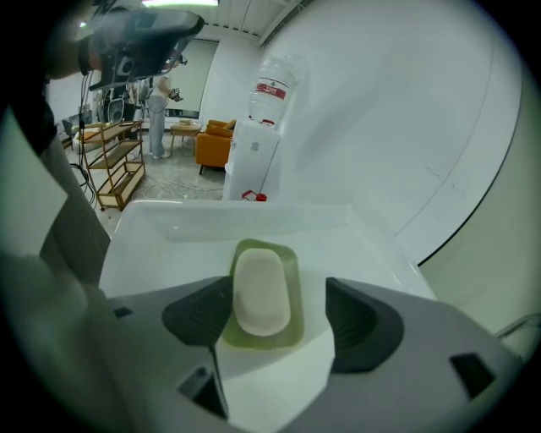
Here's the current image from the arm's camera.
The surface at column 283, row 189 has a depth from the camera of 77.6 centimetres.
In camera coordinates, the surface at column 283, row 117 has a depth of 77.7 centimetres.
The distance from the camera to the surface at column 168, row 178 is 124.3 centimetres.
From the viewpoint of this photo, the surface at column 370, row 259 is 27.1 centimetres away.
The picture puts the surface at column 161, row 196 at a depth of 103.0 centimetres.
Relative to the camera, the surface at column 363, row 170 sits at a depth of 34.0 centimetres.
